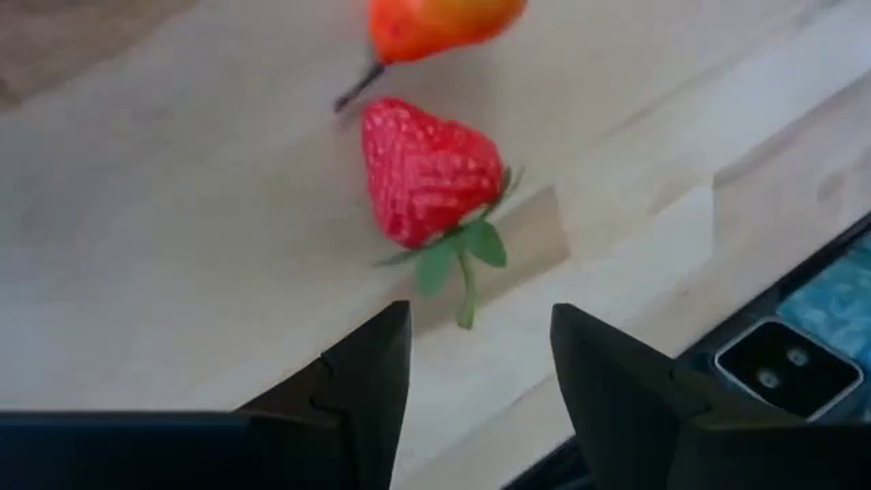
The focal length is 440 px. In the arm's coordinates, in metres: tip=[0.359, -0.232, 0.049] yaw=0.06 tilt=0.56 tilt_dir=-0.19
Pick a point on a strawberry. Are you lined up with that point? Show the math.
Strawberry: at (425, 173)
Where the gripper would land: (422, 275)
Gap right in the picture ≈ -0.012 m
Gap up in the picture ≈ 0.040 m
Picture right, in the arm's axes = (cos(yaw), sin(yaw)) = (cos(0.06), sin(0.06)) = (0.998, 0.060)
Picture up, in the arm's axes = (-sin(yaw), cos(yaw)) = (-0.060, 0.998)
Move = gap right × picture right + gap up × picture up = -0.012 × (0.998, 0.060) + 0.040 × (-0.060, 0.998) = (-0.014, 0.039) m
Target = tip + move = (0.359, -0.232) + (-0.014, 0.039) = (0.345, -0.193) m
Length of the move = √((-0.014)² + 0.039²) = 0.041 m
Lined up (within 0.02 m)? 0.041 ≥ 0.02, so no
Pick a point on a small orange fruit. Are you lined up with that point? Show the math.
Small orange fruit: at (436, 21)
Where the gripper would land: (422, 275)
Gap right in the picture ≈ -0.008 m, ignoring height (the point only appears right of the landing spot because of the viewpoint)
Gap up in the picture ≈ 0.068 m
Picture right, in the arm's axes = (cos(yaw), sin(yaw)) = (cos(0.06), sin(0.06)) = (0.998, 0.060)
Picture up, in the arm's axes = (-sin(yaw), cos(yaw)) = (-0.060, 0.998)
Move = gap right × picture right + gap up × picture up = -0.008 × (0.998, 0.060) + 0.068 × (-0.060, 0.998) = (-0.012, 0.067) m
Target = tip + move = (0.359, -0.232) + (-0.012, 0.067) = (0.347, -0.165) m
Length of the move = √((-0.012)² + 0.067²) = 0.068 m
Lined up (within 0.02 m)? 0.068 ≥ 0.02, so no
